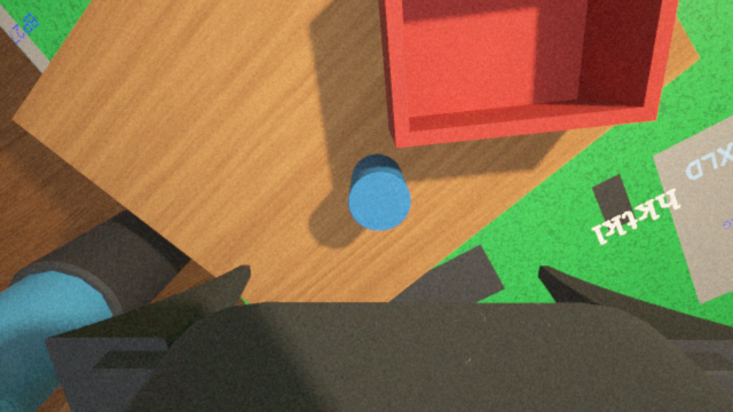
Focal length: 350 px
Can you tell me whether the surface at x=647, y=53 or the bin @ x=520, y=65 is closer to the camera?
the surface at x=647, y=53
Kindly provide the distance between the bin @ x=520, y=65 and the cylinder @ x=378, y=193. (in m)
The distance is about 0.130 m.
How far back from the lens is the cylinder @ x=378, y=193, in m?
It's 0.212 m away.
How far away from the viewer does the surface at x=598, y=236 sit, in m?
I'd estimate 0.281 m.
Which of the surface at x=592, y=25 and the surface at x=591, y=165 is at the greater distance from the camera?
The surface at x=591, y=165 is further.
